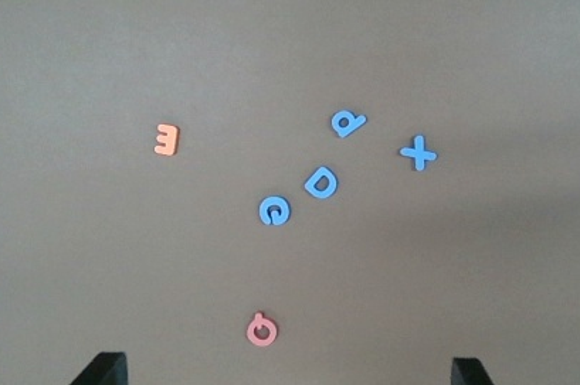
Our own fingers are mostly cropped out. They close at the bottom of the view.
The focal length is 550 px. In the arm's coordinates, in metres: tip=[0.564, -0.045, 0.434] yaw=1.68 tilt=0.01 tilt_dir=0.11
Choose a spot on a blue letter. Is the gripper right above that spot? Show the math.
Blue letter: at (322, 173)
Spot straight below the gripper: (316, 193)
Error right in the image ~ 0.008 m
Error up in the image ~ 0.021 m
Image right, in the arm's axes = (cos(yaw), sin(yaw)) = (cos(1.68), sin(1.68)) = (-0.109, 0.994)
Image up, in the arm's axes = (-sin(yaw), cos(yaw)) = (-0.994, -0.109)
Move = error right * image right + error up * image up = 0.008 * (-0.109, 0.994) + 0.021 * (-0.994, -0.109) = (-0.022, 0.006) m
Target = tip + move = (0.564, -0.045) + (-0.022, 0.006) = (0.542, -0.039) m
Length of the move = sqrt((-0.022)**2 + 0.006**2) = 0.023 m
Lined up (within 0.02 m)? 0.023 >= 0.02, so no
